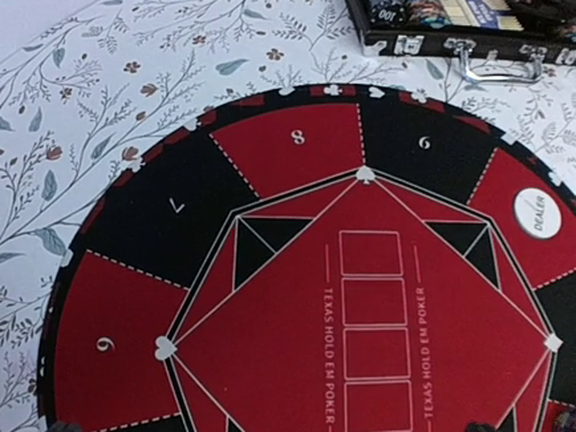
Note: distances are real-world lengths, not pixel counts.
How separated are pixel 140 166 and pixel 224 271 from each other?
0.384ft

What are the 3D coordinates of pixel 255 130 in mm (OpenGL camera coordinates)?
(-27, 72, -376)

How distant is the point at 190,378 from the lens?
28.0 centimetres

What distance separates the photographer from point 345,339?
0.297 metres

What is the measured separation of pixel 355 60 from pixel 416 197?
161 millimetres

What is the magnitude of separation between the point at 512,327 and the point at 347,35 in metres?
0.323

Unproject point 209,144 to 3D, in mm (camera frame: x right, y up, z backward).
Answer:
(-65, 60, -368)

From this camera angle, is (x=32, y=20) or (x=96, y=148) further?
(x=32, y=20)

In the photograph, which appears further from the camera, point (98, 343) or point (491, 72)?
point (491, 72)

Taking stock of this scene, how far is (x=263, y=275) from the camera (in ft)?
1.038

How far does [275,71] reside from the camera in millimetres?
413

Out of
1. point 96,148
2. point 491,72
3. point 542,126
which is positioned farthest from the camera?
point 491,72

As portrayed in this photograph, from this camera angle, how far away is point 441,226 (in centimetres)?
34.1

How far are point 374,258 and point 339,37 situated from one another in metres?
0.243

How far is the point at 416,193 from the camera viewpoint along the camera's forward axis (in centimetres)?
35.4

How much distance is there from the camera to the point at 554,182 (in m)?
0.369

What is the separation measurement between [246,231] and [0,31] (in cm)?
35.9

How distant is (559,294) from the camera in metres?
0.318

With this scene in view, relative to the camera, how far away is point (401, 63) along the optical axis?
0.429 meters

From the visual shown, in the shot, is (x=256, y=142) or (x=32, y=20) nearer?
(x=256, y=142)

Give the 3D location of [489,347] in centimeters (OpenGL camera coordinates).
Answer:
(14.6, -9.4, -29.7)

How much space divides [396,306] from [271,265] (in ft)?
0.308

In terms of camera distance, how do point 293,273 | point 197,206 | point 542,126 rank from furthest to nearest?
point 542,126
point 197,206
point 293,273
